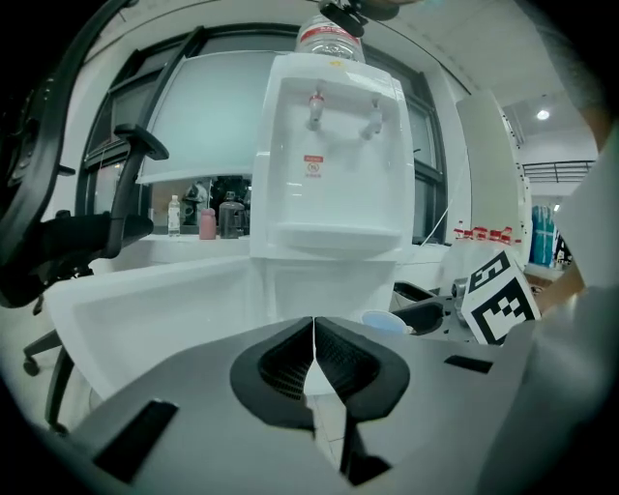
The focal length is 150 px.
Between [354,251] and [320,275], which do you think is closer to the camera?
[354,251]

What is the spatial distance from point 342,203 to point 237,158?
0.841 metres

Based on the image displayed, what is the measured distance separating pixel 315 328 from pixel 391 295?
27.8 cm

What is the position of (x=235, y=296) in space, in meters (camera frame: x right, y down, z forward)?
(-0.132, 0.086, 0.234)

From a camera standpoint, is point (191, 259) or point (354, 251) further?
point (191, 259)

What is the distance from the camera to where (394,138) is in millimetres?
229

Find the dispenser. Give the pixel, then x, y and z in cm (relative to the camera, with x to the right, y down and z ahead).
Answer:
(329, 165), at (3.4, -14.6, 24.0)

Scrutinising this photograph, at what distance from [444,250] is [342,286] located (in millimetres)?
969

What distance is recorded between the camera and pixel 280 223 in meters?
0.204

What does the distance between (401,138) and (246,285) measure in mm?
397

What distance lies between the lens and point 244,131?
0.720 metres

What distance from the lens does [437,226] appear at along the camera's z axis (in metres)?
1.127

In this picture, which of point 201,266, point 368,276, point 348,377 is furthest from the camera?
point 368,276

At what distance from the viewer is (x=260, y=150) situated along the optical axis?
7.76 inches

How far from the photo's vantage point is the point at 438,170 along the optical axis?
1.010m

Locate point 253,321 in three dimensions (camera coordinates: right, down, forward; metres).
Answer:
(-0.103, 0.135, 0.240)

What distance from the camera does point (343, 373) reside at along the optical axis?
6.9 cm

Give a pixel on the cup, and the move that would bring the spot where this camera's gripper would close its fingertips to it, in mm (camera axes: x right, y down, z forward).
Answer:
(387,322), offset (116, 68, 96)

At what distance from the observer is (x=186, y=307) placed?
170 mm
